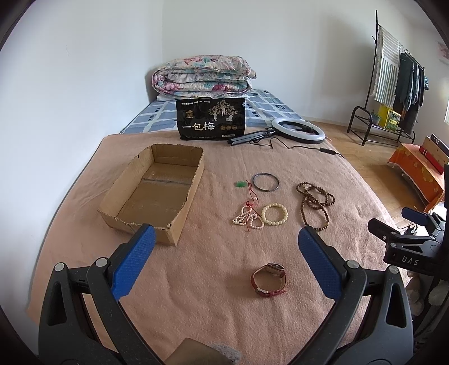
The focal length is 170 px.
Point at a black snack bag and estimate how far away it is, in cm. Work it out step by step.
Position in the image: (204, 118)
Endpoints: (176, 119), (245, 118)
Apparent span = √((245 − 176)² + (119 − 118)²) = 69 px
Actual span ≈ 23.6 cm
Distance = focal length × actual span ÷ apparent span = 170 × 23.6 ÷ 69 = 58.1 cm
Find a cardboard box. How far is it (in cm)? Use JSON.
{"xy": [155, 190], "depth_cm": 39.7}
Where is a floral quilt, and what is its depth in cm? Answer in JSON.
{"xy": [198, 76], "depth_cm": 106.3}
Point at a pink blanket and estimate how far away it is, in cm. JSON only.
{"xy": [192, 289], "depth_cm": 23.3}
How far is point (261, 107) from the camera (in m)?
1.011
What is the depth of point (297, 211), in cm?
36.4
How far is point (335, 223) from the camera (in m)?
0.334
